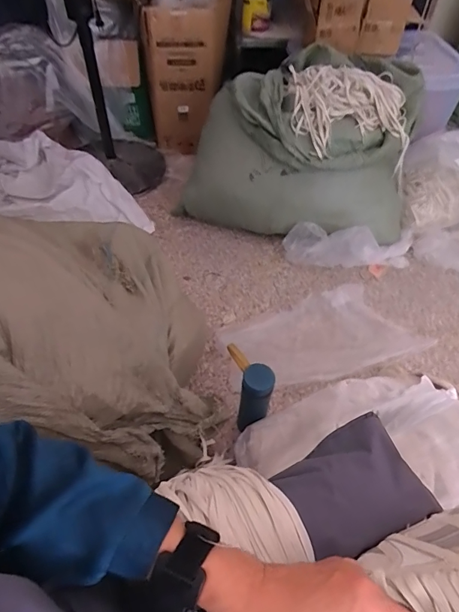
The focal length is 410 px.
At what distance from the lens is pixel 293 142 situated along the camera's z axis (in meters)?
1.100

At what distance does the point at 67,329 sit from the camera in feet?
1.948

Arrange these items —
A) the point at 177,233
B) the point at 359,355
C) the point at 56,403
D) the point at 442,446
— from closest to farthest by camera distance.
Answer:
the point at 56,403
the point at 442,446
the point at 359,355
the point at 177,233

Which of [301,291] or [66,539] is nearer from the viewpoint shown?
[66,539]

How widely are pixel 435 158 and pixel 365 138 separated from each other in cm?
32.9

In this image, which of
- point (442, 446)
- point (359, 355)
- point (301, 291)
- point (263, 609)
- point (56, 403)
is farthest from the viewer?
point (301, 291)

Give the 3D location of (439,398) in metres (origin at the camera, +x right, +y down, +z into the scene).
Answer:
(0.386, 0.171, 0.727)

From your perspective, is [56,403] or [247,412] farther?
[247,412]

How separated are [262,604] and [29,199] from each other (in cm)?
148.4

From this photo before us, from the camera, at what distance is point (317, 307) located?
1105 mm

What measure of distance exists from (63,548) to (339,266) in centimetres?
111.1

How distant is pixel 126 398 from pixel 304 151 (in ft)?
2.743

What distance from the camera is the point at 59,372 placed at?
55.6 centimetres

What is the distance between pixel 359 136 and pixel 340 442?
0.919 meters

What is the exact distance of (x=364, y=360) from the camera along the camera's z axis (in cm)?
102.7

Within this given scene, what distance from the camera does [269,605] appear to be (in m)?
0.248

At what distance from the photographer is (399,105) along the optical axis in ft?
3.711

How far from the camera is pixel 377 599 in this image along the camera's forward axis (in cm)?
24.5

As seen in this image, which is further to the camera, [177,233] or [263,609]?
[177,233]

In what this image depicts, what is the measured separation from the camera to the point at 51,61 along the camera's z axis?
1.415 metres

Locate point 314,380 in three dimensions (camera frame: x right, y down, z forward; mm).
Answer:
(213, 187, 995)

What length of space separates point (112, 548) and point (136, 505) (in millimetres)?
32

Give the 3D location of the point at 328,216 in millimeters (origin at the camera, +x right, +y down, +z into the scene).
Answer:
(298, -264, 1251)
